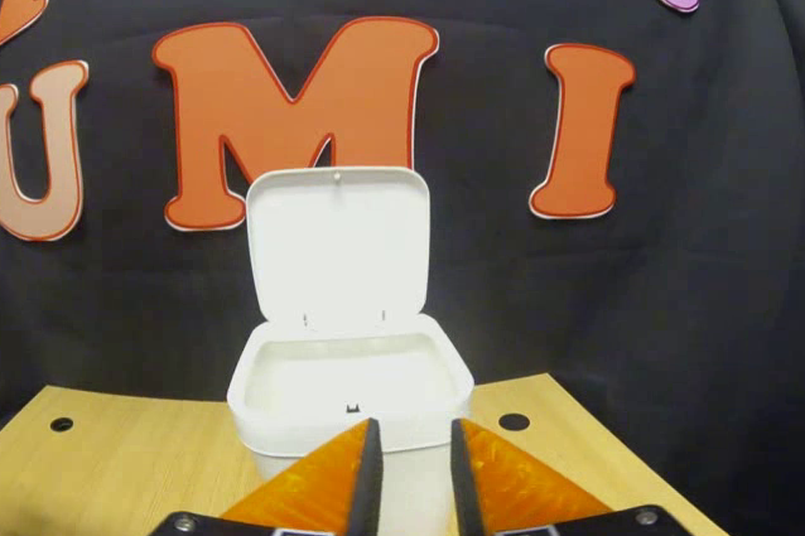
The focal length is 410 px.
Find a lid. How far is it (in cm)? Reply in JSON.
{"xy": [334, 216], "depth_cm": 40.1}
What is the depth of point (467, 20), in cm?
42.6
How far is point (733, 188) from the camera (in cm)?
51.7
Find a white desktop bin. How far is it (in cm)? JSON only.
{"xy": [351, 361], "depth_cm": 43.7}
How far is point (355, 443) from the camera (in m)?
0.132
